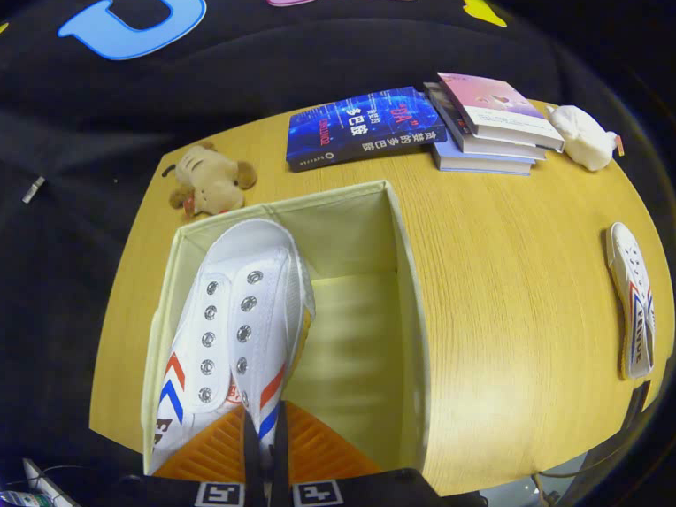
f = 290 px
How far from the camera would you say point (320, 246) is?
About 288 mm.
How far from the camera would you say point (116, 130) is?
About 594 mm.
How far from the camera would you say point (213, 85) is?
About 562 mm.
